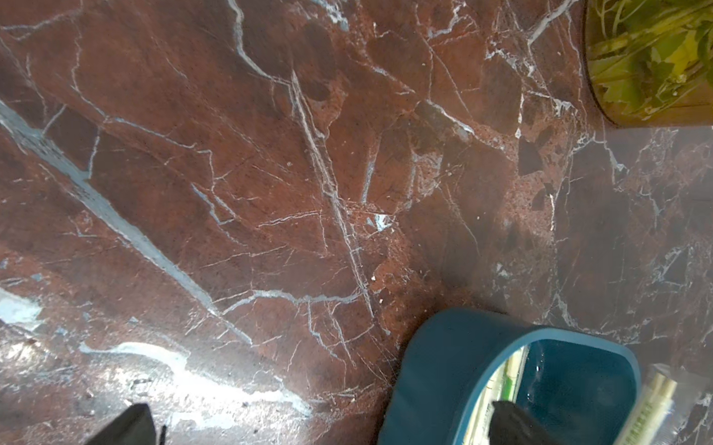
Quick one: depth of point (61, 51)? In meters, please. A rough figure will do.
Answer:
0.12
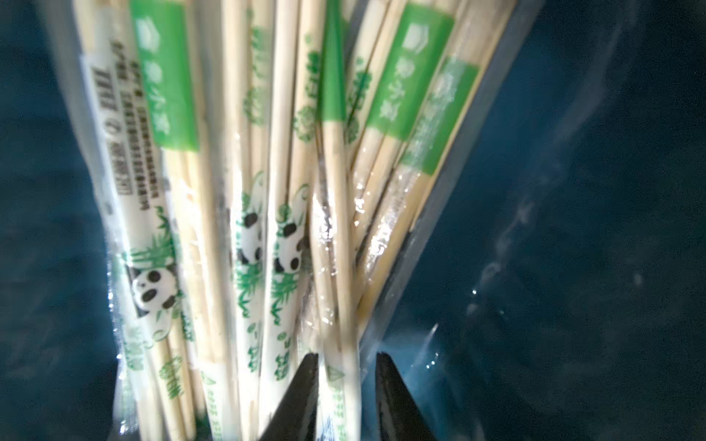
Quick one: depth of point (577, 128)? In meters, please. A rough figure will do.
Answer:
0.07
